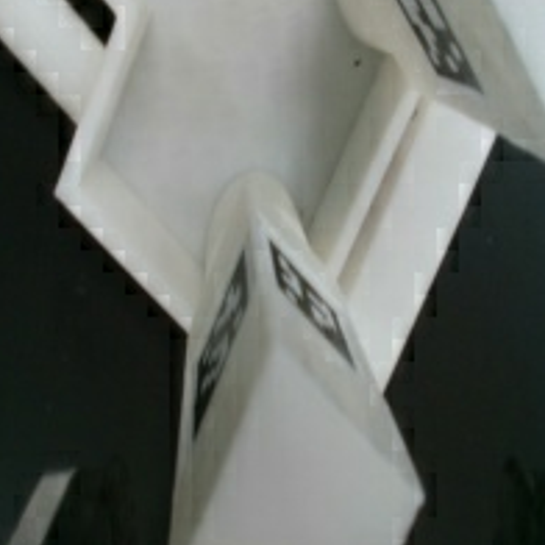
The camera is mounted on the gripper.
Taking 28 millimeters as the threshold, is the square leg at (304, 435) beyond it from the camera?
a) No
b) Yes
b) Yes
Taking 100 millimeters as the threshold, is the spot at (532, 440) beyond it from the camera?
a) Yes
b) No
a) Yes
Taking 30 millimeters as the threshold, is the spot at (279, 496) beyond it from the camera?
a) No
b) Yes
b) Yes
